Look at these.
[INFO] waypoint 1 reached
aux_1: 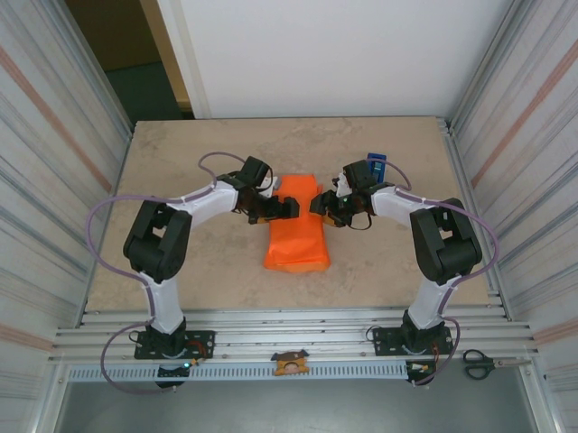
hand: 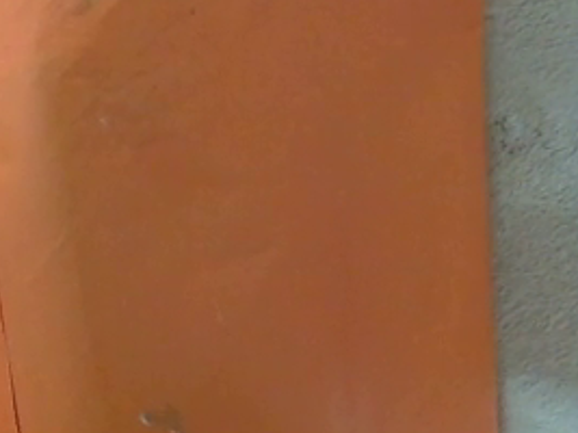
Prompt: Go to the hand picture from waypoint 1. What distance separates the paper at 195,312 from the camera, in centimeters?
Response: About 7.6 centimeters

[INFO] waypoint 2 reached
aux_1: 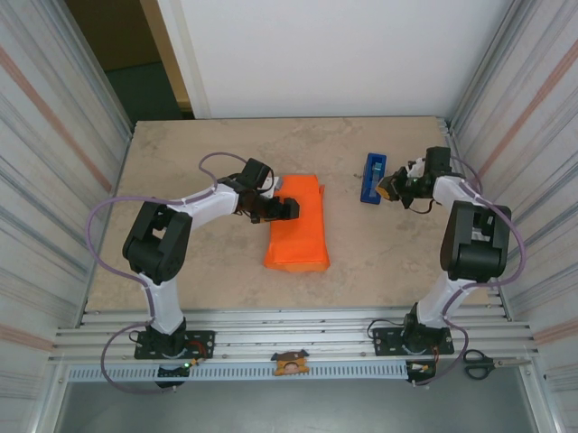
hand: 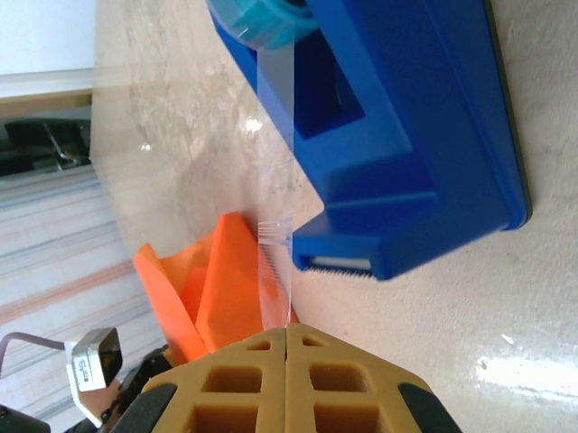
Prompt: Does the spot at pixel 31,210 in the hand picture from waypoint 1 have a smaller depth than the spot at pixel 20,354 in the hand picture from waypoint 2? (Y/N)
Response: Y

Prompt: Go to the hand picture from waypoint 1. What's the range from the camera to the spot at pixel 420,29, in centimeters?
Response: About 9.9 centimeters

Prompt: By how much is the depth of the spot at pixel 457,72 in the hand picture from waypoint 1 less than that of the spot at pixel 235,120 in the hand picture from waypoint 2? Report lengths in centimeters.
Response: 15.4 centimeters

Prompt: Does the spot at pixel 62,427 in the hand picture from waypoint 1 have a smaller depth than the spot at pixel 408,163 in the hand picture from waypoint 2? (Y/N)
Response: Y

